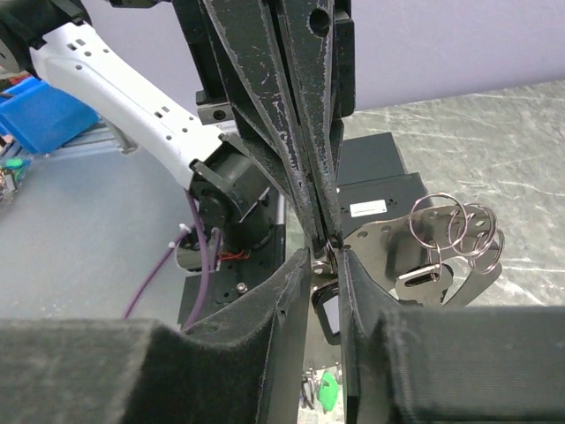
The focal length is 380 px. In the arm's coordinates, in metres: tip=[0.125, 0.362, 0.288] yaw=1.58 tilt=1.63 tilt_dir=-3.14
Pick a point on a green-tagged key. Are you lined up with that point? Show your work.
Green-tagged key: at (328, 390)
Going straight down, the gripper lands at: (325, 258)
Gap right in the image ≈ -0.039 m
Gap up in the image ≈ 0.040 m (measured in the arm's xy plane; from this camera angle, the point appears below the landing spot)
Image right, in the arm's axes = (cos(yaw), sin(yaw)) = (cos(1.58), sin(1.58)) = (-0.009, 1.000)
Image up, in the arm's axes = (-sin(yaw), cos(yaw)) = (-1.000, -0.009)
Move = gap right · image right + gap up · image up = -0.039 · (-0.009, 1.000) + 0.040 · (-1.000, -0.009) = (-0.040, -0.039) m
Target = tip + move = (0.125, 0.362) + (-0.040, -0.039) = (0.085, 0.323) m
Length of the move = √((-0.040)² + (-0.039)²) = 0.056 m
Lined up (within 0.02 m)? 0.056 ≥ 0.02, so no
